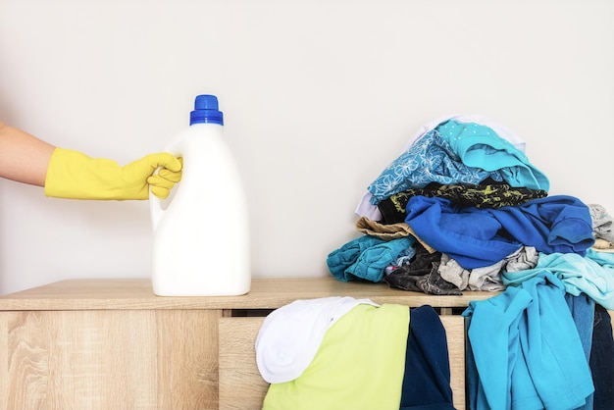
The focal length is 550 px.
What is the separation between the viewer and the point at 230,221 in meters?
1.04

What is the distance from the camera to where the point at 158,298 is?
101 centimetres

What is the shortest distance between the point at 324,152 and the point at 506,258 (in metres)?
0.57

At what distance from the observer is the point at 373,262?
3.87ft

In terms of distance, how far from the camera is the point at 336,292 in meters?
1.10

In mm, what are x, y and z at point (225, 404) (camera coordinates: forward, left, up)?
(862, 128, -312)

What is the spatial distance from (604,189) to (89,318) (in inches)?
52.3

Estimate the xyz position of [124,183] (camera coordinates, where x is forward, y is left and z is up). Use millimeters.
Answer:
(1070, 355, 41)

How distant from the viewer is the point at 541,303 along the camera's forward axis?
3.14ft

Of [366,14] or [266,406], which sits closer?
[266,406]

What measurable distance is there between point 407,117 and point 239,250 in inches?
26.0

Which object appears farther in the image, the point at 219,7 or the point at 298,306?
the point at 219,7

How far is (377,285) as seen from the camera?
1211mm

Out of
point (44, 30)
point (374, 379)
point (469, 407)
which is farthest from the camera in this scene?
point (44, 30)

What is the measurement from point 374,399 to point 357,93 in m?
0.88

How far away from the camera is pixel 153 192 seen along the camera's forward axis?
1099 millimetres

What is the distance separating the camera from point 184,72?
4.75 feet

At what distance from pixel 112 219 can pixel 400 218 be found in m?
0.75

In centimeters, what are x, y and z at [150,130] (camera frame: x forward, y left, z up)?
(144, 41, 19)

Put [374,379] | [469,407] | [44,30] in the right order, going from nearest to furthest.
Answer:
[374,379] → [469,407] → [44,30]

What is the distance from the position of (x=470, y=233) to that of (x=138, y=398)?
2.27 ft

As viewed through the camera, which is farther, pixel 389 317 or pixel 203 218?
pixel 203 218

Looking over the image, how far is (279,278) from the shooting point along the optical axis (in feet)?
4.66
